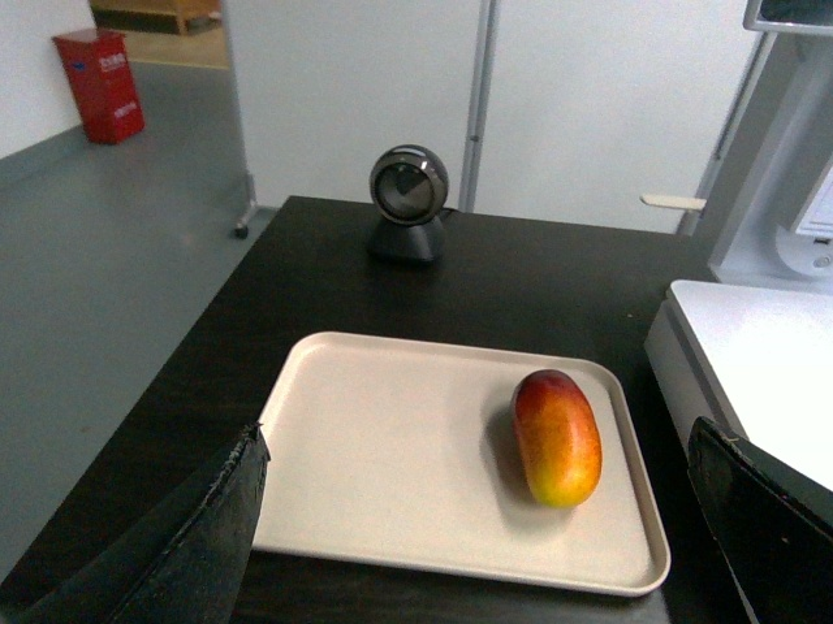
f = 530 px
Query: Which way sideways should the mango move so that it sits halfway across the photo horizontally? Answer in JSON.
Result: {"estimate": "left"}
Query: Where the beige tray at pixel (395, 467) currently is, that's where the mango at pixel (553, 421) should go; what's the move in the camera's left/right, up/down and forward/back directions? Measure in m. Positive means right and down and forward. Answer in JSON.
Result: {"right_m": -0.117, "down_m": 0.040, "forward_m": 0.026}
